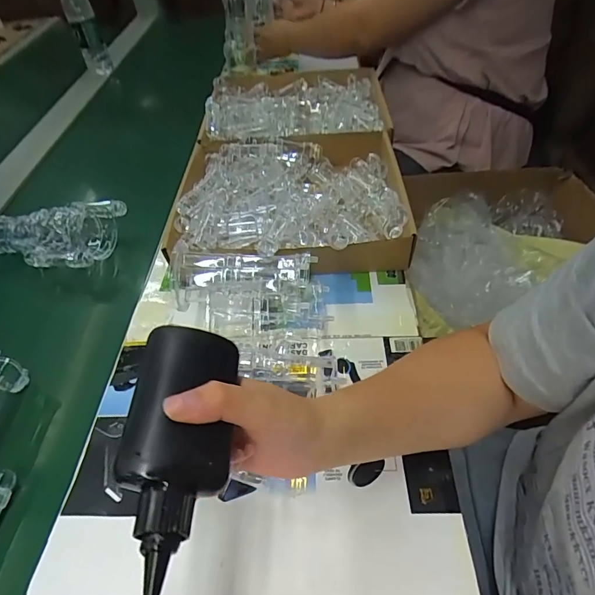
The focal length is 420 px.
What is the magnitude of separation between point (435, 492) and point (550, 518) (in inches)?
3.25

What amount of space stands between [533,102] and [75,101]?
1171 millimetres

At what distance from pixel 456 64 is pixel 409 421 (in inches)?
31.65

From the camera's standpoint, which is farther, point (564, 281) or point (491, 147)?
point (491, 147)

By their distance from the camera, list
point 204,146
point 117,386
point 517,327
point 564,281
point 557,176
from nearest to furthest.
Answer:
point 564,281
point 517,327
point 117,386
point 204,146
point 557,176

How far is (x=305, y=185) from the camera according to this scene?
64.4cm

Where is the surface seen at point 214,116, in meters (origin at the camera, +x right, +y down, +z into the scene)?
(-0.146, -0.318, 0.747)

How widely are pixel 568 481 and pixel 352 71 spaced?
2.714 ft

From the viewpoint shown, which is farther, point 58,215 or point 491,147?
point 491,147

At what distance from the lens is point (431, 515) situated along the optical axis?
333 millimetres

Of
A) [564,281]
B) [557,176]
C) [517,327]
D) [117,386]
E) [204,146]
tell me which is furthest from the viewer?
[557,176]

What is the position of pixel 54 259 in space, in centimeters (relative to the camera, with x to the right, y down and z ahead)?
(-32.6, -5.1, 56.3)

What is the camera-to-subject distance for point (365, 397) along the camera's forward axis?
314mm

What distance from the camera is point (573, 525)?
273mm

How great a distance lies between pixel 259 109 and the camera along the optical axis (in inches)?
30.20

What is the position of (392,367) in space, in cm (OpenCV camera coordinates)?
(8.2, 6.1, 35.8)

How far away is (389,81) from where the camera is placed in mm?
887

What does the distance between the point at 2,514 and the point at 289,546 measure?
26.0 cm

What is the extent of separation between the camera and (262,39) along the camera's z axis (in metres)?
1.11

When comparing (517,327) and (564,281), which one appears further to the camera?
(517,327)

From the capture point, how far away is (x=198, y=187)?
23.51 inches

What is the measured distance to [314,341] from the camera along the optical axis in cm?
46.6

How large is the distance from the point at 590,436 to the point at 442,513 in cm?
12.4
